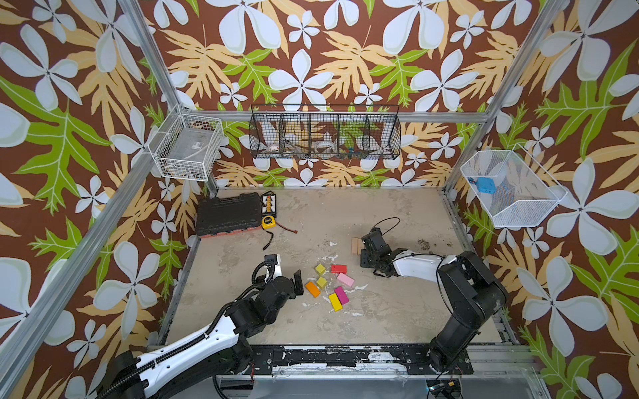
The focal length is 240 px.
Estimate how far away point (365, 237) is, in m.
0.78
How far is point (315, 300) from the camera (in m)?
0.88
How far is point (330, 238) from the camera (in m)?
1.03
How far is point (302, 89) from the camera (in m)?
0.89
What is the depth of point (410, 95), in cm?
89.9
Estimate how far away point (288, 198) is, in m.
1.19
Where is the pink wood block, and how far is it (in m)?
(342, 277), 0.922 m
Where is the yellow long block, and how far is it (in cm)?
(335, 302), 87.1 cm
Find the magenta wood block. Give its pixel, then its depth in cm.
(343, 298), 87.9 cm
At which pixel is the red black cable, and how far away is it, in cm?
(294, 231), 106.6 cm
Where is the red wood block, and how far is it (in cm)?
(334, 269), 94.1 cm
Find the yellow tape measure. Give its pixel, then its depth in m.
(268, 221), 1.067 m
